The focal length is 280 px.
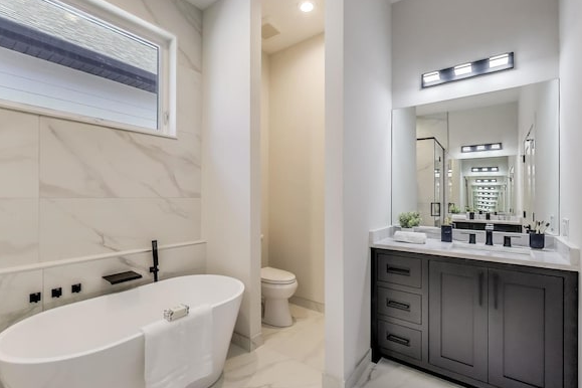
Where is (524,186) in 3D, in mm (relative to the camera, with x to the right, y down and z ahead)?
(1755, -53, 2216)

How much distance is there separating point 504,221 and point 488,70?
1179 mm

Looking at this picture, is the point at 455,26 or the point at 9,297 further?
the point at 455,26

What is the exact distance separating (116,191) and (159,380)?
141cm

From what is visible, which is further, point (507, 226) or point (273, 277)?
point (273, 277)

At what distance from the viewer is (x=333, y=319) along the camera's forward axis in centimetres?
185

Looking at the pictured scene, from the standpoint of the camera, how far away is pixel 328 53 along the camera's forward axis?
190cm

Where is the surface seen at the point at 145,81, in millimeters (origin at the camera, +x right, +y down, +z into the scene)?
(-1330, -1015, 2557)

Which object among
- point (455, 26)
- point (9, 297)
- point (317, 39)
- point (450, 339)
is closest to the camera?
point (9, 297)

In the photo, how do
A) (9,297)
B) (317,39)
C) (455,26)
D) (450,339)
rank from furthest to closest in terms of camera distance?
(317,39) → (455,26) → (450,339) → (9,297)

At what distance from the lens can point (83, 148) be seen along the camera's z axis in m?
2.00

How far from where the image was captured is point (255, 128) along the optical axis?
245 centimetres

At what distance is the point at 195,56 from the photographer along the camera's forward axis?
2.75 m

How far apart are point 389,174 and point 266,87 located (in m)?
1.94

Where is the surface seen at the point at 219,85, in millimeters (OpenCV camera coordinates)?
(-668, -998, 2636)

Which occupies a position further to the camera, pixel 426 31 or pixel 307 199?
pixel 307 199

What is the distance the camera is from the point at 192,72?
2709 millimetres

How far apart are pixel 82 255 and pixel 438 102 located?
3.03 meters

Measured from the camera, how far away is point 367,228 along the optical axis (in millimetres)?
2198

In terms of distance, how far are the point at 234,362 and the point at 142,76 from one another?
256 cm

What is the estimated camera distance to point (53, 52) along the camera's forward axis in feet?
6.61

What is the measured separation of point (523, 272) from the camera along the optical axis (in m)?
1.72

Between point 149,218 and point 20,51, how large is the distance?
1.40 m
